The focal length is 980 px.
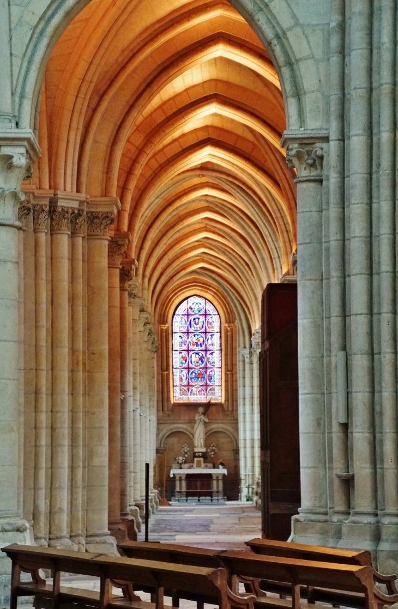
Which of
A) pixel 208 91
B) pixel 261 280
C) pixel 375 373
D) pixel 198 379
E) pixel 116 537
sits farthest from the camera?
pixel 198 379

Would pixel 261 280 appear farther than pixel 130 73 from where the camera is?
Yes

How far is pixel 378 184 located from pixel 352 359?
1975mm

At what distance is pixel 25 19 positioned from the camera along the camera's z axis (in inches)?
470

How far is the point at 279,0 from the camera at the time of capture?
11.9 metres

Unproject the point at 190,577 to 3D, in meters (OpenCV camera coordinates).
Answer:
(-0.07, 2.05, 7.36)

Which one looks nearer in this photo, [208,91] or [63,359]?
[63,359]

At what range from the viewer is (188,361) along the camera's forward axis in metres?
47.8

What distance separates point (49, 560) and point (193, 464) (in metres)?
35.7

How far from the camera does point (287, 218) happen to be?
26.0 metres

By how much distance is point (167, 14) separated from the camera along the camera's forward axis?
17.9m

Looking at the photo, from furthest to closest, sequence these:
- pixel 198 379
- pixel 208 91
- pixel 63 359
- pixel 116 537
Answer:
pixel 198 379
pixel 208 91
pixel 116 537
pixel 63 359

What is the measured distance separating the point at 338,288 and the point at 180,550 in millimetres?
3847

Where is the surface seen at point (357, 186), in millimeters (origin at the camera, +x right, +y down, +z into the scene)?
(1786, -1332, 11055)

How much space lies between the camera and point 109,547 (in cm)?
1641

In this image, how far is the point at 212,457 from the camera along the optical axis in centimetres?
4519

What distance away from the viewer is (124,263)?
22.8m

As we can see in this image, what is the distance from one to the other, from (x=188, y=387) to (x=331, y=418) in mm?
36232

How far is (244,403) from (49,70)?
25.2m

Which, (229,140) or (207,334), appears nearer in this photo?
(229,140)

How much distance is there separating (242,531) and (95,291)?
8.86m

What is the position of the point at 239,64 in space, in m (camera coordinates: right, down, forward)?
(0.88, -5.25, 21.52)

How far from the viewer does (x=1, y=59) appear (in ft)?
38.8
